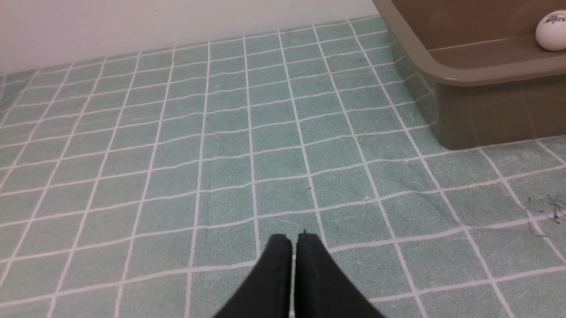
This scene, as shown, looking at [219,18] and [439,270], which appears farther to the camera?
[219,18]

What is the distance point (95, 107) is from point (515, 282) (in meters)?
0.43

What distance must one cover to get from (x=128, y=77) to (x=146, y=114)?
0.10 metres

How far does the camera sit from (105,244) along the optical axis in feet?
0.98

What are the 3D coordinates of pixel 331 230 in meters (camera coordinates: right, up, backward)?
(0.034, -0.048, -0.287)

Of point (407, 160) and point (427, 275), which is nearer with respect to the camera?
point (427, 275)

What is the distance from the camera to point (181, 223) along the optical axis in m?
0.31

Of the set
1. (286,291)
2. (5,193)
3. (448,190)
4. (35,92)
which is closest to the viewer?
(286,291)

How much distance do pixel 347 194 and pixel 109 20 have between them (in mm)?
404

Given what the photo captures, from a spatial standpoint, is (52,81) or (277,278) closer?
(277,278)

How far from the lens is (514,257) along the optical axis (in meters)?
0.25

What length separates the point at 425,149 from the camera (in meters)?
0.34

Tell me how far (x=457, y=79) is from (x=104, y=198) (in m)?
0.29

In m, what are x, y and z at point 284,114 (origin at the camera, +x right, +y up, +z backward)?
(-0.001, 0.050, -0.403)

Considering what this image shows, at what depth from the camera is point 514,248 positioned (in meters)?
0.26

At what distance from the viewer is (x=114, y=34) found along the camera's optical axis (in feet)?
1.75

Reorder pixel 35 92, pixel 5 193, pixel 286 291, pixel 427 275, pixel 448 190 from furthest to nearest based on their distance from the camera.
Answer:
1. pixel 35 92
2. pixel 5 193
3. pixel 448 190
4. pixel 427 275
5. pixel 286 291

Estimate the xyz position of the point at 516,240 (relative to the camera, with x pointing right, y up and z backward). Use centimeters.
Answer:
(15.2, -5.0, -26.4)

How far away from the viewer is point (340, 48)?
49.1cm

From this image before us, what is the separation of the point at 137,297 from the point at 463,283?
0.21m

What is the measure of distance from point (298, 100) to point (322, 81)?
42 millimetres

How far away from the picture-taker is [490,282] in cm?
24.4

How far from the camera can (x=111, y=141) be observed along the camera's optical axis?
0.40 m
